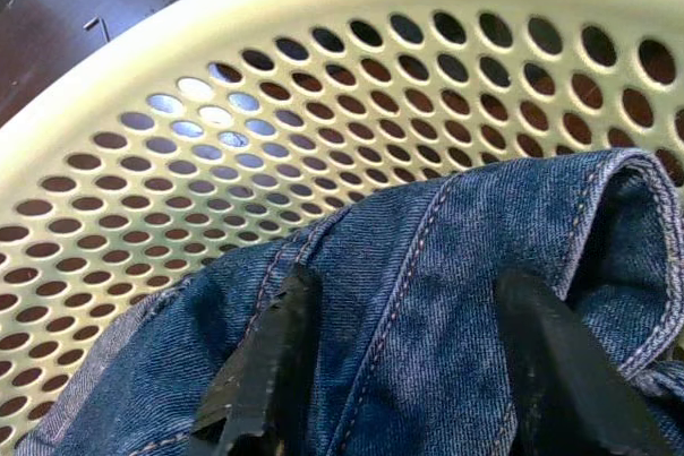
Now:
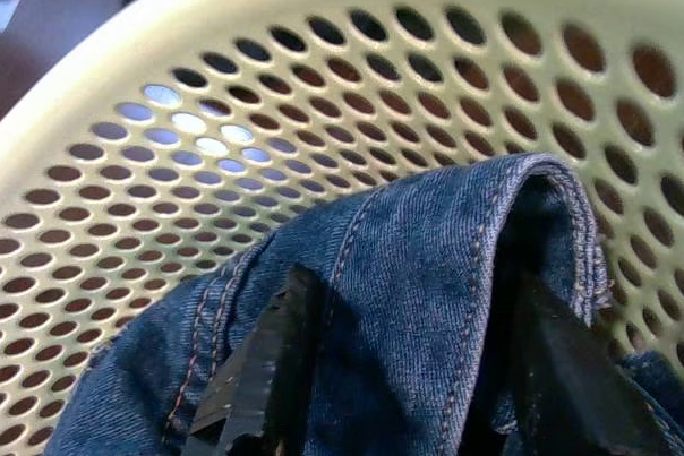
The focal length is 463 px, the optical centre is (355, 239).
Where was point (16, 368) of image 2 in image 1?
[45, 312]
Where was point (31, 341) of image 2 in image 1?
[66, 287]
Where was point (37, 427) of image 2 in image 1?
[55, 375]
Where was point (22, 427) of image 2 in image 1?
[39, 372]
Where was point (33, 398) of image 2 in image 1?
[56, 346]
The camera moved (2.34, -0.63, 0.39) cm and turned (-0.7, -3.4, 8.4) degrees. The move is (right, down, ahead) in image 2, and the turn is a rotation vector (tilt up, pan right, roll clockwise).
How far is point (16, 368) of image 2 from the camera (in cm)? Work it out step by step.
Same point in image 1: (45, 312)
Lens distortion: small
With the camera's turn undone = (45, 312) rotated by (0.7, 3.4, -8.4) degrees = (97, 345)
Shift in x = 97 − 16 = 81 px
Pixels from centre = 97 − 355 = -258 px
Depth = (focal length × move right − pixels from centre × move ahead) ÷ shift = (463 × 2.34 − (-258) × 0.39) ÷ 81 = (1083.42 − (-100.62)) ÷ 81 = 1184.04 ÷ 81 = 14.6 cm
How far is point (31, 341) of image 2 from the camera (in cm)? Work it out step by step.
Same point in image 1: (66, 287)
Lens distortion: small
With the camera's turn undone = (66, 287) rotated by (0.7, 3.4, -8.4) degrees = (112, 318)
Shift in x = 112 − 31 = 81 px
Pixels from centre = 112 − 355 = -243 px
Depth = (focal length × move right − pixels from centre × move ahead) ÷ shift = (463 × 2.34 − (-243) × 0.39) ÷ 81 = (1083.42 − (-94.77)) ÷ 81 = 1178.19 ÷ 81 = 14.5 cm
